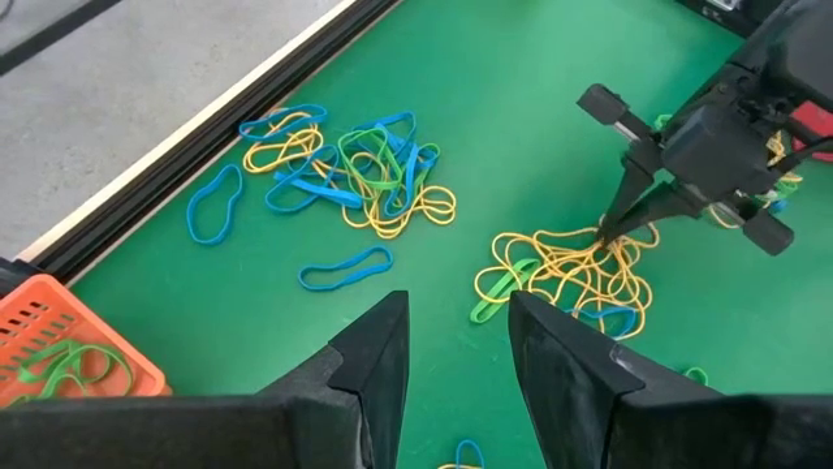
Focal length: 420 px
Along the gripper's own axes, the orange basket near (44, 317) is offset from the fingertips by 260 mm to the left, 88 mm down and 145 mm forward.
